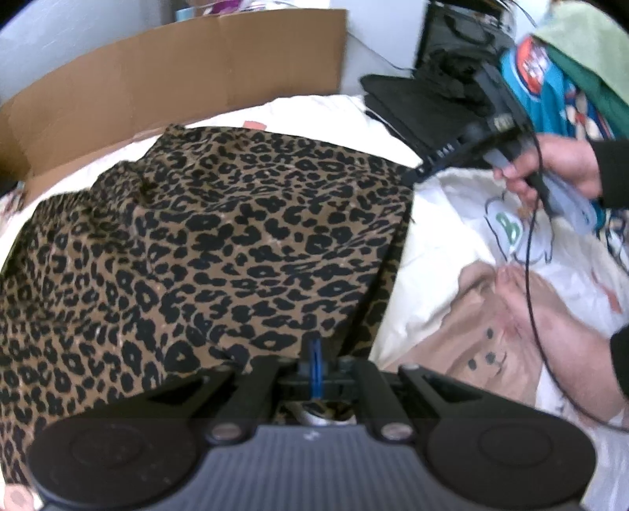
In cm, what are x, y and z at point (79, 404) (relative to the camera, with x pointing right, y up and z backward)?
(-21.2, -11.8, -18.1)

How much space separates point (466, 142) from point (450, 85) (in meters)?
0.45

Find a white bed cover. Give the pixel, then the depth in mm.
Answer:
(425, 244), 309 mm

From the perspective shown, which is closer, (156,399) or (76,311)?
(156,399)

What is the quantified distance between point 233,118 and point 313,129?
164 millimetres

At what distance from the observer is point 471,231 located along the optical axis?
1.082ft

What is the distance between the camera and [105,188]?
0.32 m

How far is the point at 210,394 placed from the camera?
7.5 centimetres

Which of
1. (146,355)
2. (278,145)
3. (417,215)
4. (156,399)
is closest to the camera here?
(156,399)

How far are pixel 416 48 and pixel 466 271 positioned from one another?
0.57 m

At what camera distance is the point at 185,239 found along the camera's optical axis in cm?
27.6

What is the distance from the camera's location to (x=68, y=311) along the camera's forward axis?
0.23 m

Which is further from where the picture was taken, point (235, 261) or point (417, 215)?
point (417, 215)

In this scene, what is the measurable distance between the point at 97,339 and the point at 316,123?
452 millimetres

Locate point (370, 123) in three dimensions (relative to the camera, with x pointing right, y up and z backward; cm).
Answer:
(10.1, 26.6, -45.9)

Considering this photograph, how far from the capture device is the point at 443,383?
8.0 centimetres

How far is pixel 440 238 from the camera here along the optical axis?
315 mm

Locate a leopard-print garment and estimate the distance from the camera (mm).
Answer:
(220,260), 275 mm

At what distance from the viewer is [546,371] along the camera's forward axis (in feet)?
0.80
